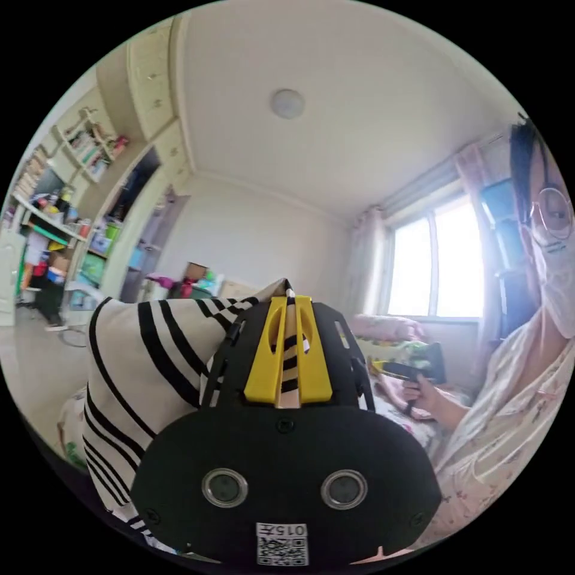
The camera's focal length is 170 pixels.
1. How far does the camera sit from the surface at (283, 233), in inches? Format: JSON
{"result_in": 145.8}
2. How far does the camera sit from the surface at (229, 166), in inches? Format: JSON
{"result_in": 121.5}
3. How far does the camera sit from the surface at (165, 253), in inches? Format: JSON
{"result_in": 114.3}
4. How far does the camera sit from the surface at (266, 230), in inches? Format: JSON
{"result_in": 141.7}
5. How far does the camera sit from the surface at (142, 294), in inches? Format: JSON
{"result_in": 91.0}
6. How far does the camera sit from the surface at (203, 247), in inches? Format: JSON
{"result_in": 124.9}
